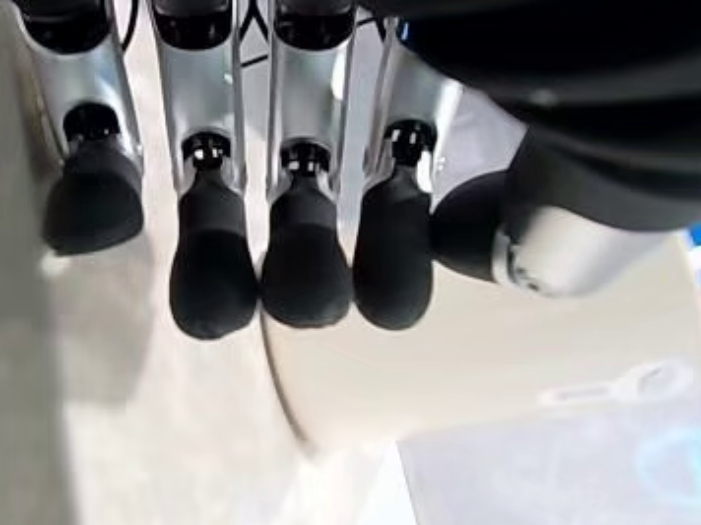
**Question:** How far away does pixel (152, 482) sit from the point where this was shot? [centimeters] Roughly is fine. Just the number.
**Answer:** 10

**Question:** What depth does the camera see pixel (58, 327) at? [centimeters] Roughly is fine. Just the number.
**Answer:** 9

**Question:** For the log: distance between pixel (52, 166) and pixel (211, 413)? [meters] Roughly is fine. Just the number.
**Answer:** 0.07

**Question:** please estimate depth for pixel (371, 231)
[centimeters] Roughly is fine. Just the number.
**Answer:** 13

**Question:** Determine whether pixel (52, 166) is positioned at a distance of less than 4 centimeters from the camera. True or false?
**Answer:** false

